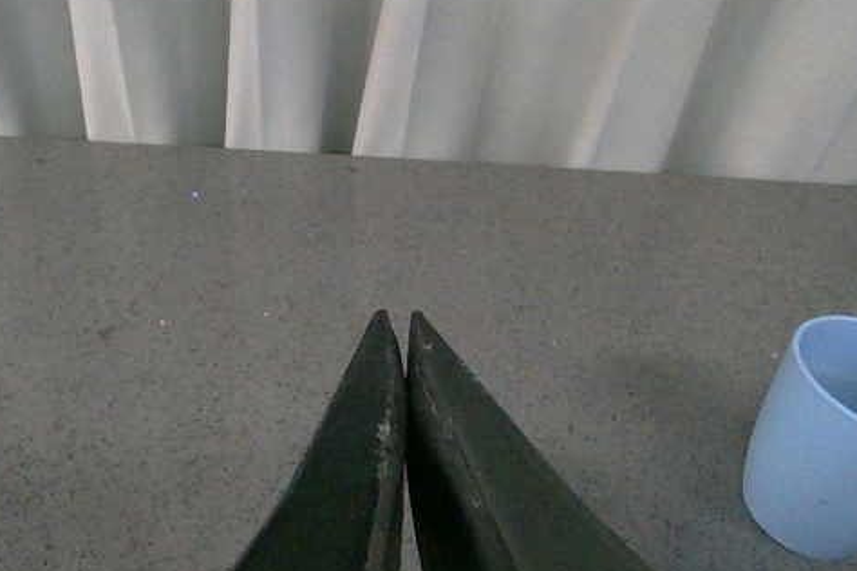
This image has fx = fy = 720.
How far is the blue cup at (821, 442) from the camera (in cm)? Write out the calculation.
Real size: about 11.5 cm
Edges: (821, 317), (821, 557)
Size in the image = 557 - 317 = 240 px
Distance from the camera = focal length * real size / size in the image = 720 * 11.5 / 240 = 34.5 cm
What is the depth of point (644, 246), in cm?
57.2
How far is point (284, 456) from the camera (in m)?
0.39
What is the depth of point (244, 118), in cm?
66.1
